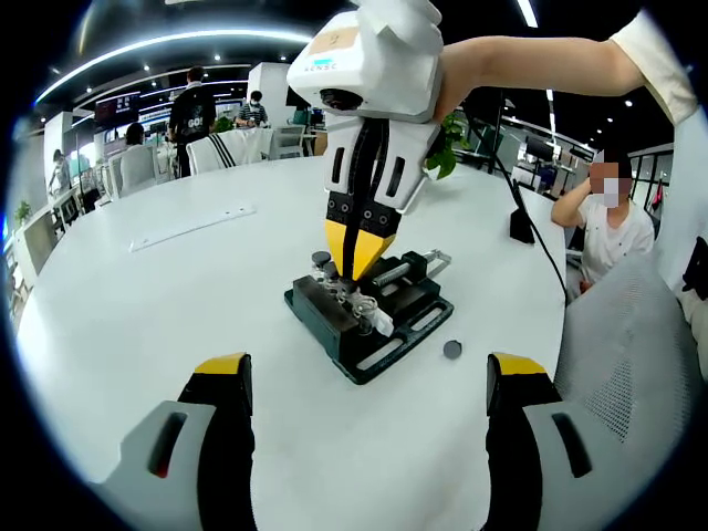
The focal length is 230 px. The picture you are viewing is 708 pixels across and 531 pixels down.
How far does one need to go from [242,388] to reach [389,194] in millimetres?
140

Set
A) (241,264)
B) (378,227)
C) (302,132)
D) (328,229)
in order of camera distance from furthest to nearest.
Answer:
(302,132), (241,264), (328,229), (378,227)

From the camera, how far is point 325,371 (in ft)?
0.600

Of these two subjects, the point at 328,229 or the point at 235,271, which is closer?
the point at 328,229

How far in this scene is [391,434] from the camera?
0.137 metres

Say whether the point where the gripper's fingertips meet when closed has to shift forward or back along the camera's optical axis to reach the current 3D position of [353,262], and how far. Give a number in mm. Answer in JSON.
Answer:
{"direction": "forward", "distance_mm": 67}

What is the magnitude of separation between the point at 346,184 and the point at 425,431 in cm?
20.0

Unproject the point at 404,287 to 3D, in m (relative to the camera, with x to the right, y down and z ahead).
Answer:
(0.046, 0.034, 0.257)

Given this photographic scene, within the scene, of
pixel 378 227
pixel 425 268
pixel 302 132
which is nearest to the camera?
pixel 378 227

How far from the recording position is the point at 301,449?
0.390 feet

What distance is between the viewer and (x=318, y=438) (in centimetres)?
12.9

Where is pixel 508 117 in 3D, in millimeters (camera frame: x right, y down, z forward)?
(3710, -3561, 4349)

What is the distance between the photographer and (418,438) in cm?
13.3

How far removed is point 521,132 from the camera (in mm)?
4262

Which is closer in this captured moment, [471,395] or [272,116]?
[471,395]

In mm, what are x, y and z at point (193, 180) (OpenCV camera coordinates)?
(-662, -296, 698)

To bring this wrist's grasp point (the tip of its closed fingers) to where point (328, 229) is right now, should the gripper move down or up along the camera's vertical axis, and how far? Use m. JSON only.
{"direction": "up", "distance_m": 0.080}

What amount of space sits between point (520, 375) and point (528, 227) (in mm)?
572

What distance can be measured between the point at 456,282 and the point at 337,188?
0.227 meters

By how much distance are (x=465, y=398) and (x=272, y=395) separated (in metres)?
0.163

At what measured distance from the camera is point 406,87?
0.293ft

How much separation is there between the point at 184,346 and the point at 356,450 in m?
0.186

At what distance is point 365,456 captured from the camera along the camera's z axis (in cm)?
12.0

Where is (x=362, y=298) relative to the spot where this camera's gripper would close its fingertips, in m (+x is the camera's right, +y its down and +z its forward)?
(-0.004, -0.023, 0.083)

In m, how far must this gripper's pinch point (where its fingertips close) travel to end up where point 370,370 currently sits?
0.078

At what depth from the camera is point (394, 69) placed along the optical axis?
0.079 meters

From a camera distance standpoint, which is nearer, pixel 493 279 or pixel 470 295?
pixel 470 295
